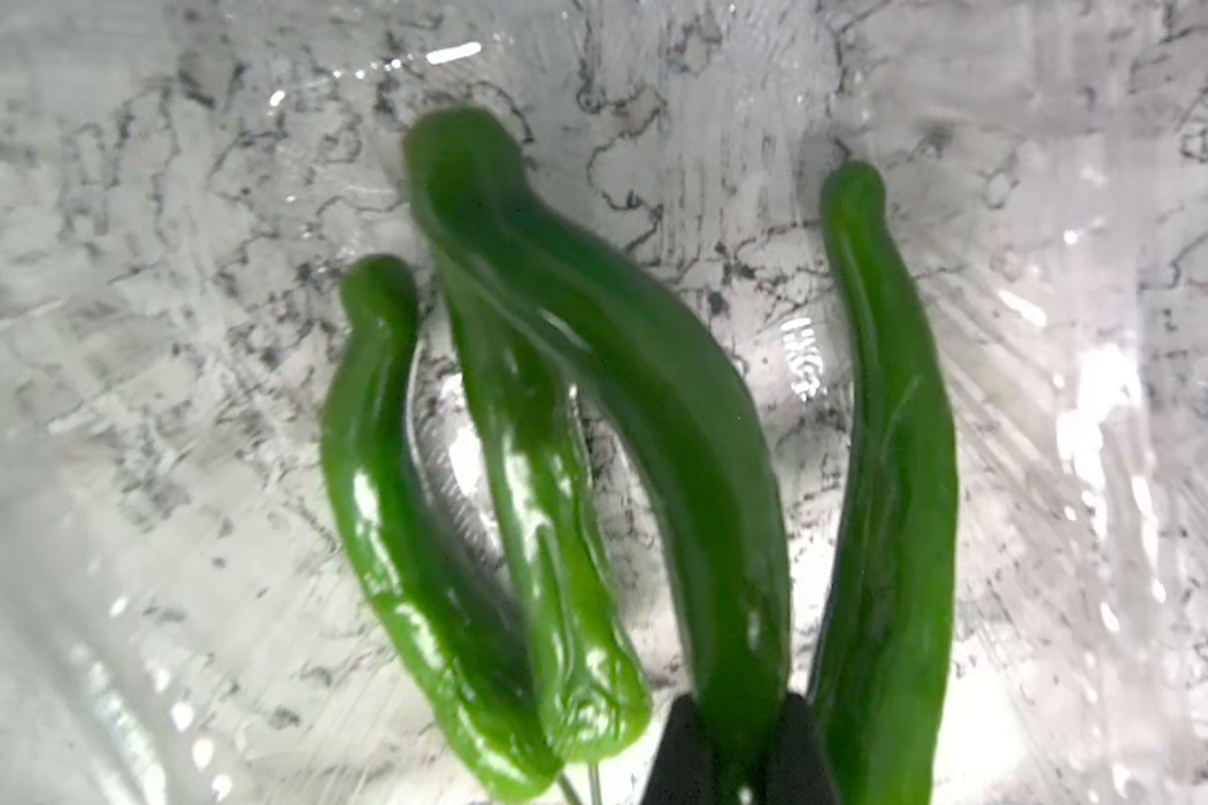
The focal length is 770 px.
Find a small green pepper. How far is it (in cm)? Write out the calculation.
Location: (437, 604)
Edge pixels: (340, 288), (494, 797)
Span in pixels = sqrt((494 - 340)^2 + (797 - 288)^2) = 532 px
Real span ≈ 9.0 cm
Distance = focal length * real span / span in pixels = 770 * 9.0 / 532 = 13.0 cm
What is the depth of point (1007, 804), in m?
0.176
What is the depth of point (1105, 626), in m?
0.161
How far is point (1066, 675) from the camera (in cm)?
16.5
